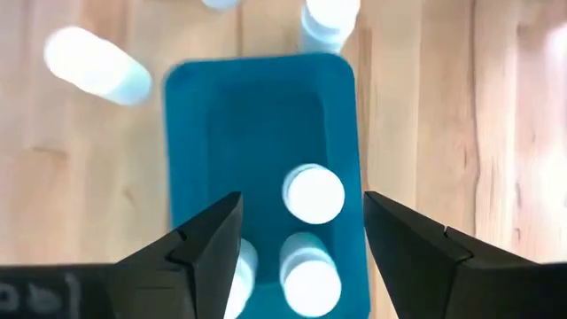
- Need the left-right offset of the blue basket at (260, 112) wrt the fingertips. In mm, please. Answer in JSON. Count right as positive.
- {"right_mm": -30}
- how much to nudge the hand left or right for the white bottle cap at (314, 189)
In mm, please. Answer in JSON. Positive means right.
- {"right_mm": 8}
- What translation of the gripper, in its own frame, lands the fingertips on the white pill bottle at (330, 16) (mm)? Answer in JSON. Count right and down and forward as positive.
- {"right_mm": 20, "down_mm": -77, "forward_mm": 112}
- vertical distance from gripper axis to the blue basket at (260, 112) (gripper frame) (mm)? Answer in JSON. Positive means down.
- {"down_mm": -5}
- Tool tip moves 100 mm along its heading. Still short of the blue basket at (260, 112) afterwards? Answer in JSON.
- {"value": true}
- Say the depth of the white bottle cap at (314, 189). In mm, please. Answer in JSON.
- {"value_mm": 177}
